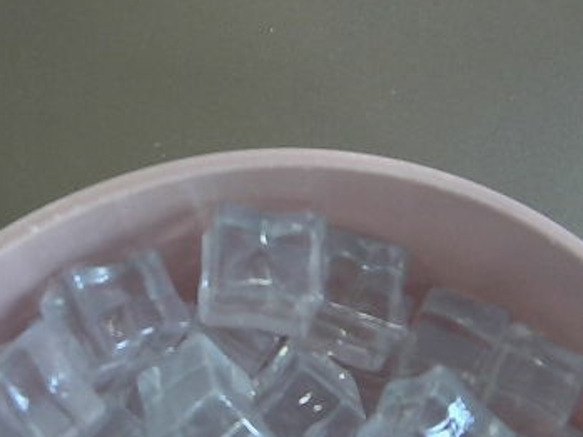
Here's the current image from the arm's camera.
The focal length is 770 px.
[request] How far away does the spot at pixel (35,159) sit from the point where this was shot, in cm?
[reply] 22.6
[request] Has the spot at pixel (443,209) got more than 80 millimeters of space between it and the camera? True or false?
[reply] True
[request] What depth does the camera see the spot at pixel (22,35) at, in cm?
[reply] 22.9
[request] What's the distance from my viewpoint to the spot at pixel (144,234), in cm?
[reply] 16.0
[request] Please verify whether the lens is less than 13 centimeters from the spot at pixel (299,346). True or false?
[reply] False
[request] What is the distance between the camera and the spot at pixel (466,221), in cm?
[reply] 15.9
